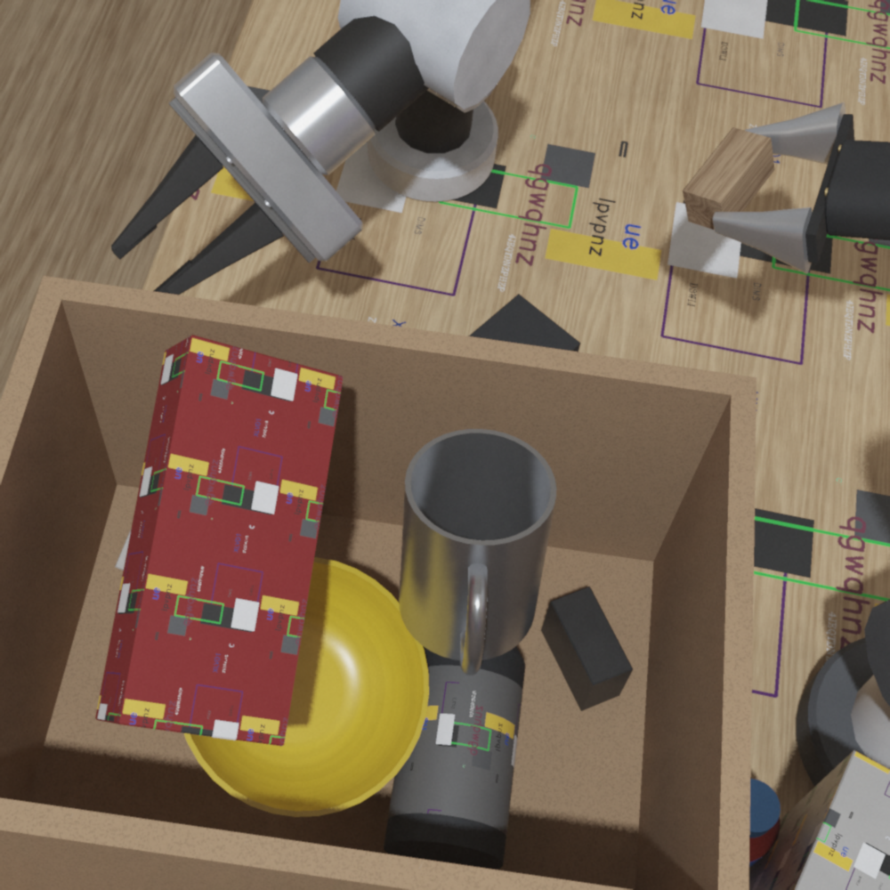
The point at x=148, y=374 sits 81 cm from the camera.
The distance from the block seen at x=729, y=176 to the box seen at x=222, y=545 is 36 cm.
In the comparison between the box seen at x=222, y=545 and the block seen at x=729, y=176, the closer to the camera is the box.
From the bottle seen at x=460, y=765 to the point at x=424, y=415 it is 20 cm.
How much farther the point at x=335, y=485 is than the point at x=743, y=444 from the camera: 17 cm.
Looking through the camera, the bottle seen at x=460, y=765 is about 76 cm away.
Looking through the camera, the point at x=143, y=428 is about 87 cm away.
